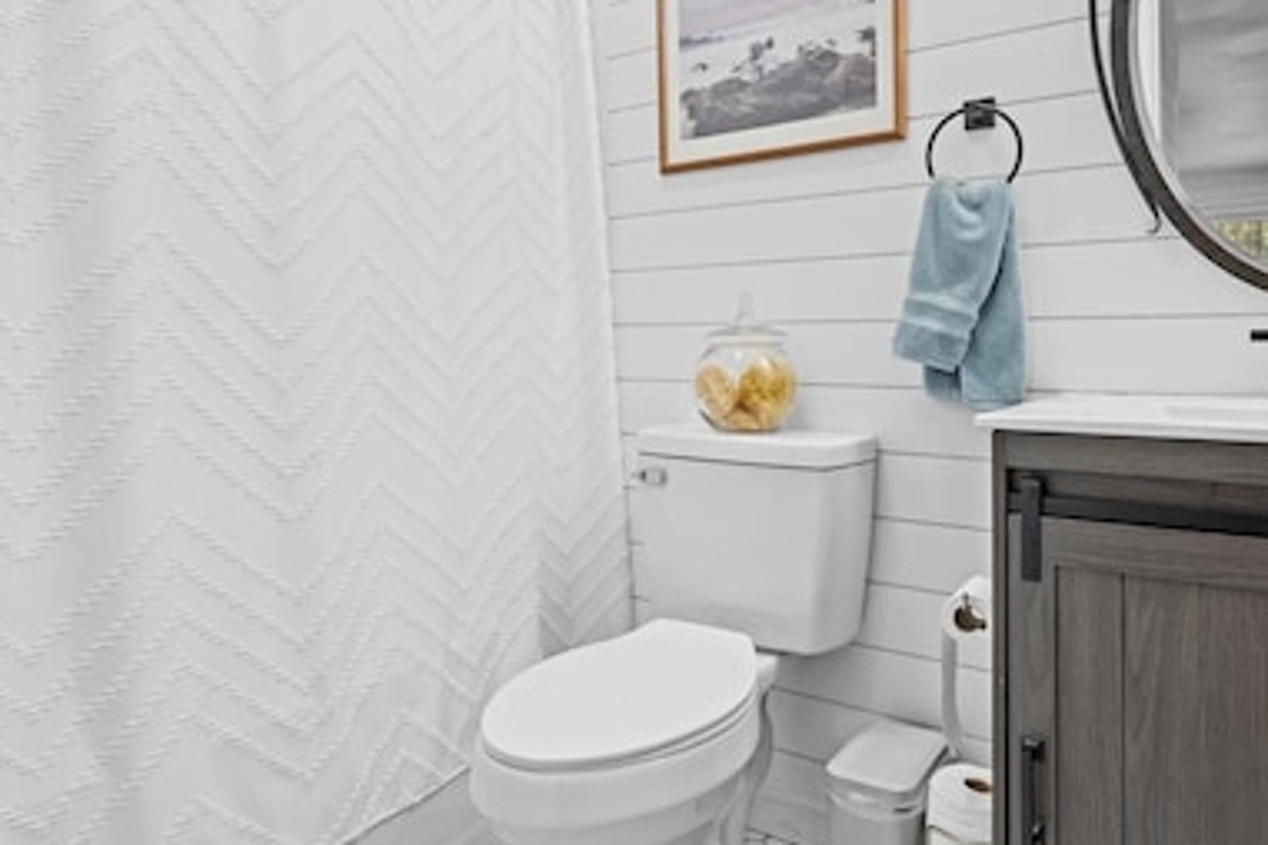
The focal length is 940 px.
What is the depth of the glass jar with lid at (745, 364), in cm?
185.0
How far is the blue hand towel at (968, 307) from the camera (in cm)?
158.7
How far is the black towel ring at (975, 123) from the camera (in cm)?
162.8
